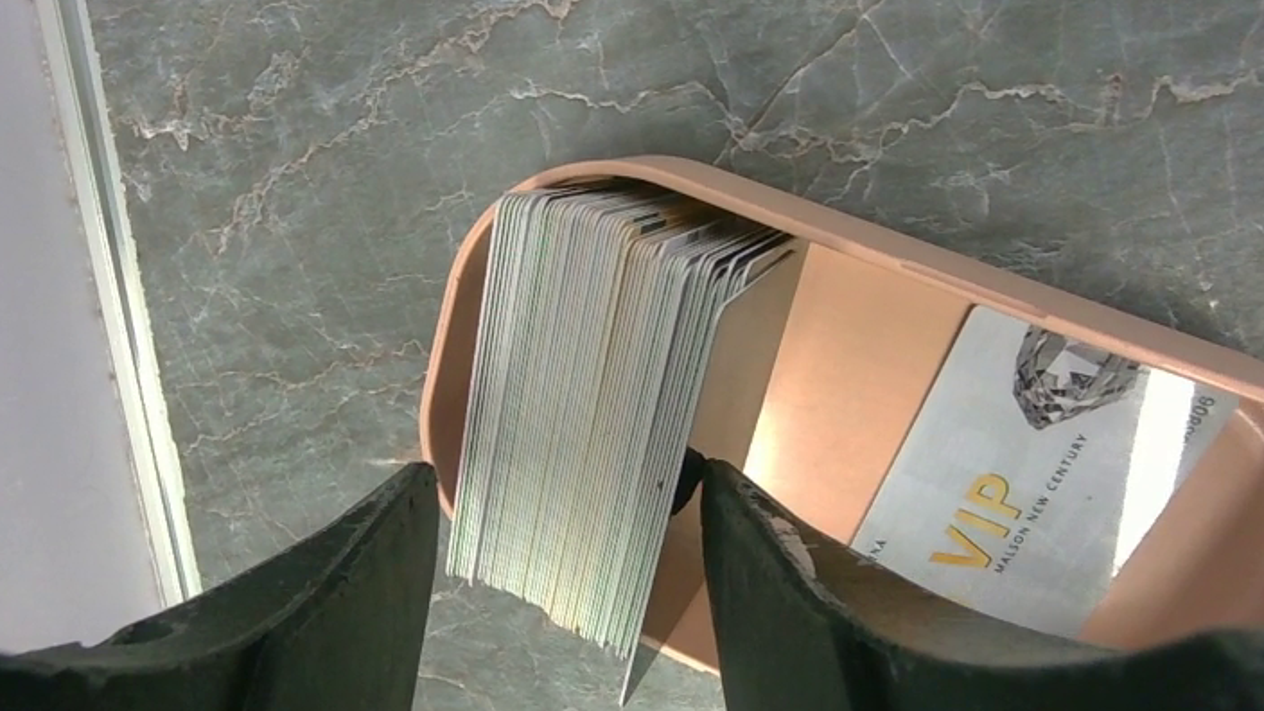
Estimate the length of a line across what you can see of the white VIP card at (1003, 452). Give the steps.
Real size ≈ 5.4 cm
Opposite edges: (920, 409), (1147, 528)
Apparent size = √((1147 − 920)² + (528 − 409)²) = 256 px
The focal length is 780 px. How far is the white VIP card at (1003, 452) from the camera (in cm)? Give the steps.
Distance = focal length × real size / apparent size = 780 × 5.4 / 256 = 16.5 cm
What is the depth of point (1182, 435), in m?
0.162
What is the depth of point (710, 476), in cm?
13.4
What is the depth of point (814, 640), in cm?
7.7
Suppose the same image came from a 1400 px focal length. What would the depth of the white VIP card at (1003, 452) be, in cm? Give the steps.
Distance = focal length × real size / apparent size = 1400 × 5.4 / 256 = 29.5 cm
